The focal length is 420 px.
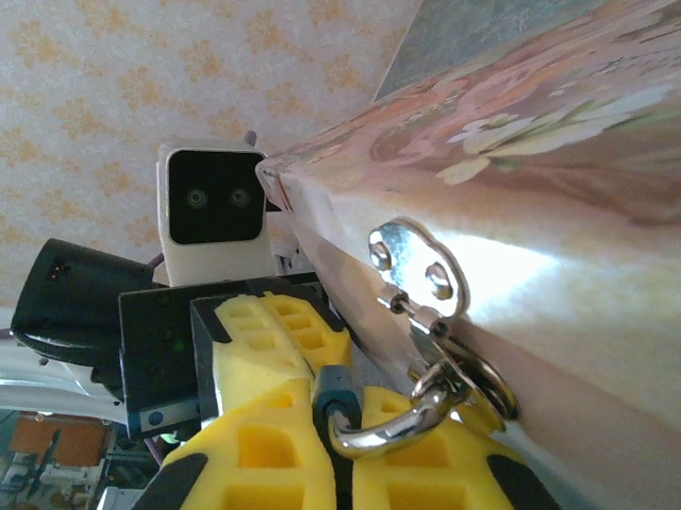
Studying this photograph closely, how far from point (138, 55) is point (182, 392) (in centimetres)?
53.5

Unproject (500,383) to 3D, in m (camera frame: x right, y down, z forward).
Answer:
(0.027, 0.023, 0.071)

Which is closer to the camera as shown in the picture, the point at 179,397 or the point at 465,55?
the point at 179,397

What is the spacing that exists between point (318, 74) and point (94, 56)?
0.301 metres

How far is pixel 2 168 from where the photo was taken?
57.8 centimetres

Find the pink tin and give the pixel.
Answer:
(553,160)

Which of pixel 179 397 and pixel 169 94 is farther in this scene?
pixel 169 94

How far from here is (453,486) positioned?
2.43 inches

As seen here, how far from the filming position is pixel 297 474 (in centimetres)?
6.2

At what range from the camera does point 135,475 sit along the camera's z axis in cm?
342.9

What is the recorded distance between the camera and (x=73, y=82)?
549 mm

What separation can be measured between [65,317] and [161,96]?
443 millimetres

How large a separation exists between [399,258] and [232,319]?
9.0cm

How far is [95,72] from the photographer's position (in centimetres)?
55.0

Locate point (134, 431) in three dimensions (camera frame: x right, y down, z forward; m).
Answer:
(-0.089, 0.076, 0.174)

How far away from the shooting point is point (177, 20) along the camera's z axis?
54.4 centimetres

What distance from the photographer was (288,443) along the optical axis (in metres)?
0.072

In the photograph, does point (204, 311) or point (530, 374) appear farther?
point (204, 311)
